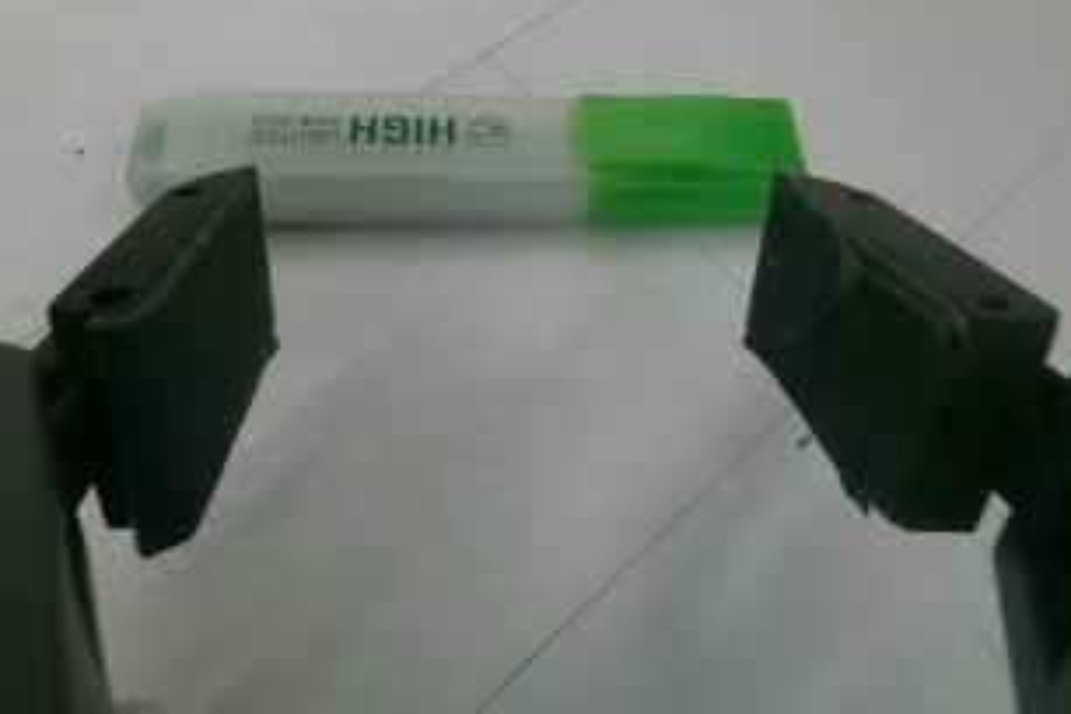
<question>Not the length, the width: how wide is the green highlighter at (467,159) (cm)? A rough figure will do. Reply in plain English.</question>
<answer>My estimate is 2 cm.</answer>
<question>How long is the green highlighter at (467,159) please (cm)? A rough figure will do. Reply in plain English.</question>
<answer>I'd say 12 cm.</answer>
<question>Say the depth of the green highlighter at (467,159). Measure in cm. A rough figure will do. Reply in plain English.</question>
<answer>Depth: 13 cm.</answer>
